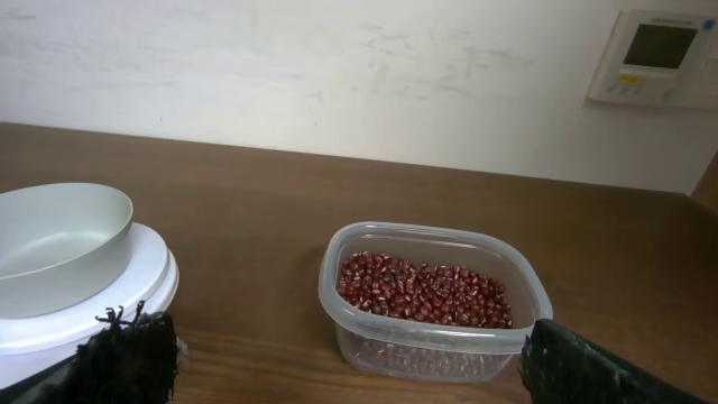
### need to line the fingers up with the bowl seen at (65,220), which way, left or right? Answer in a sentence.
To center on the bowl seen at (65,220), the arm must translate left.

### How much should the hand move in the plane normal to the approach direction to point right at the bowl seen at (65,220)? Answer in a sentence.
In the gripper's own frame, pointing the fingers straight at the bowl seen at (65,220) calls for a shift of 249 millimetres left and 71 millimetres down.

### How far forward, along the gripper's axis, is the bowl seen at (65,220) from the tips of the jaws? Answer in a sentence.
Projected onto the approach axis, the distance from the fingertips to the bowl seen at (65,220) comes to 199 millimetres.

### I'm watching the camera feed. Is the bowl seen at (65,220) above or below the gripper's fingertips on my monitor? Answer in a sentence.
In the photo, the bowl seen at (65,220) is above the gripper's fingertips.

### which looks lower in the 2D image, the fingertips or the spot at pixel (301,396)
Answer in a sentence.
The spot at pixel (301,396) is lower in the 2D image.

